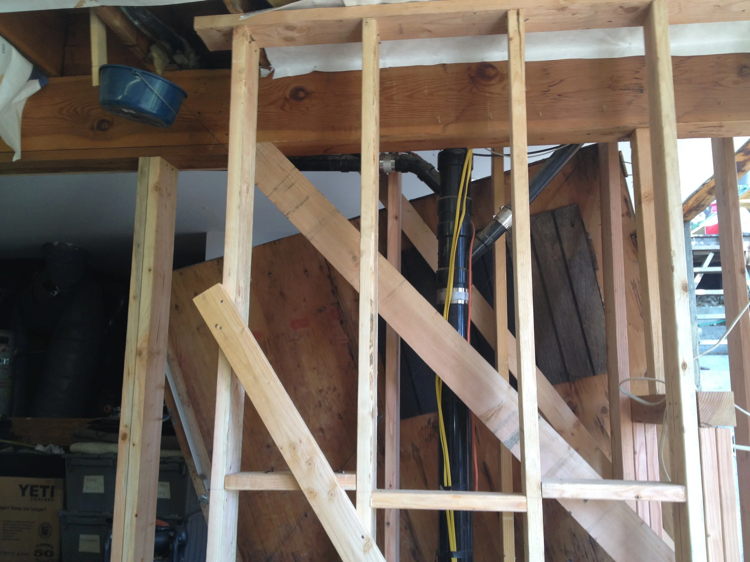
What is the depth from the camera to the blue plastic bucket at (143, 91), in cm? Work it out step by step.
Opposite edges: (99, 72), (187, 96)
Real size across the view ~ 25.9 cm
Apparent size = sqrt((187 - 99)**2 + (96 - 72)**2) = 91 px
Focal length ~ 530 px
Depth = focal length * real size / apparent size = 530 * 25.9 / 91 = 150.8 cm
